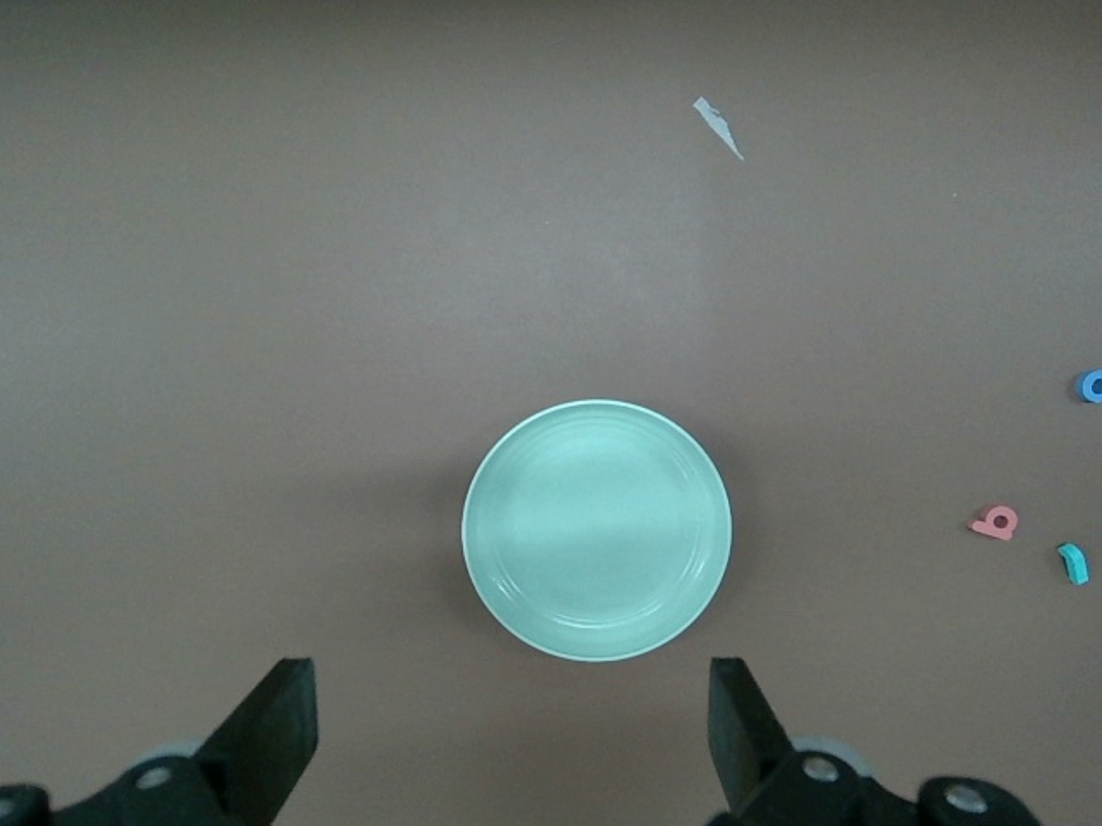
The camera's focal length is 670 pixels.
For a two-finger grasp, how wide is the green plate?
19.5 centimeters
